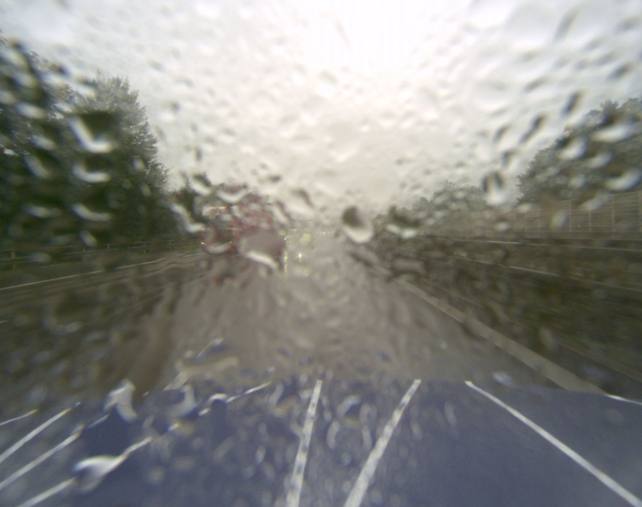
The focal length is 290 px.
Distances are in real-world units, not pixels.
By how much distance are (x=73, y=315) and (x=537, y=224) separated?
3913 centimetres

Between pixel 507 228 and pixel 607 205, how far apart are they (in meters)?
13.2

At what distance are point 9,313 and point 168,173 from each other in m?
30.9

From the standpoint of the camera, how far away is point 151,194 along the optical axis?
2983 centimetres

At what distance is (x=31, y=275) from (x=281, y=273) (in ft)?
37.8

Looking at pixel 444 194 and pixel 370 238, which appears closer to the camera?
pixel 370 238

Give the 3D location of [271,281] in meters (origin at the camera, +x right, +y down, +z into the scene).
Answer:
(-1.71, 0.93, 9.94)

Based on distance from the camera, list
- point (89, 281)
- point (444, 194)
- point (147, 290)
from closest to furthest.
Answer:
point (147, 290)
point (89, 281)
point (444, 194)

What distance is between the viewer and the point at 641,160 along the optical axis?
24443mm

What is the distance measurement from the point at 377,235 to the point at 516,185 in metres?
46.5

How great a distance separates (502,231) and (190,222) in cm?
4749

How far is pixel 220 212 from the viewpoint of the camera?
73.0 ft

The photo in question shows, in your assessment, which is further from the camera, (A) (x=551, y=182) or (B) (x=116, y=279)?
(A) (x=551, y=182)

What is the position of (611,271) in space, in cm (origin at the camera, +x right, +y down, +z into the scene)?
(346, 21, 351)

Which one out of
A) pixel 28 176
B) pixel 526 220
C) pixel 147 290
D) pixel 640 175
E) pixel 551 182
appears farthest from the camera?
pixel 551 182

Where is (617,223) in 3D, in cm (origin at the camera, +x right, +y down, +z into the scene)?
(2367, -246, 2320)

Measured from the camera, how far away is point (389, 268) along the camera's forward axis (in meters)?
12.6

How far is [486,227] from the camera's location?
41.8 metres

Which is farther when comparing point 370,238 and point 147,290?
point 370,238

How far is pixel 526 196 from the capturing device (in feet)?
159

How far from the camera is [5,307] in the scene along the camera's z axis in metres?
7.32

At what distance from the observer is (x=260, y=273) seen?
39.4 feet

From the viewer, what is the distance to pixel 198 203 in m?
50.6
